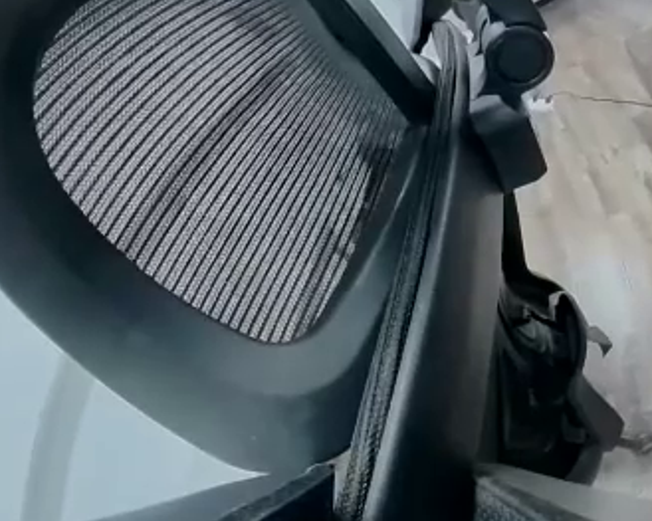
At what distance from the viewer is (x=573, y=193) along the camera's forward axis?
101.9 centimetres

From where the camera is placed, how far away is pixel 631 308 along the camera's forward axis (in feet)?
2.050

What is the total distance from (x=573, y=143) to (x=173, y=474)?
2.532 meters

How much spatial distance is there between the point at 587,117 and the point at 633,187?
570 millimetres

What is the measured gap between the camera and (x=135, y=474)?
1124mm

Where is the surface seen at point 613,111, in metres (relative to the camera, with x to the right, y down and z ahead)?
(1.289, -0.801, 0.992)

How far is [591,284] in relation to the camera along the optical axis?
2.572 ft

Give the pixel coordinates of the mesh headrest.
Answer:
(215, 151)

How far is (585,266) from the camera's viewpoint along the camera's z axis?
0.835 meters

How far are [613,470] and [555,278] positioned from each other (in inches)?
27.87

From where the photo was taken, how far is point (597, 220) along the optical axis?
2.837 feet

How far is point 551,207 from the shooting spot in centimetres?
108.9

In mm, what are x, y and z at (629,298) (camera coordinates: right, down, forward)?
(944, 74, 645)

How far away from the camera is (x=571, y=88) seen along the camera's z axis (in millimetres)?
1303

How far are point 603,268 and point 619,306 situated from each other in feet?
0.532

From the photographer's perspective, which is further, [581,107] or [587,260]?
[581,107]
